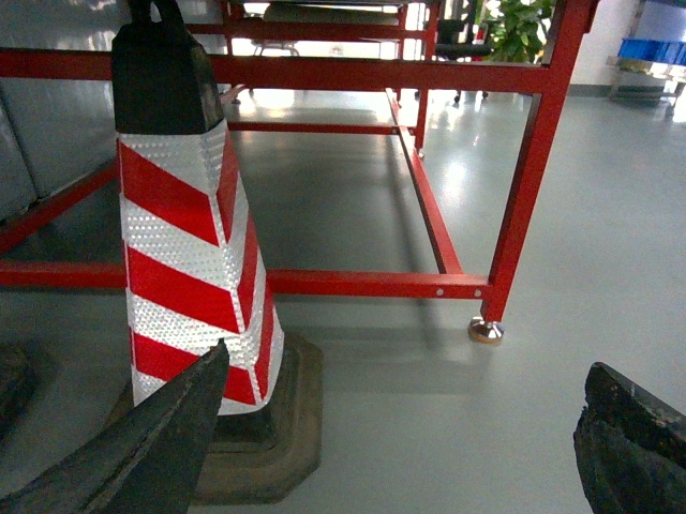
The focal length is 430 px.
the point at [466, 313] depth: 103 cm.
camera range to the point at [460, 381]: 85 cm.
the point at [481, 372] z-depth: 87 cm.
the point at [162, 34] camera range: 45 cm.
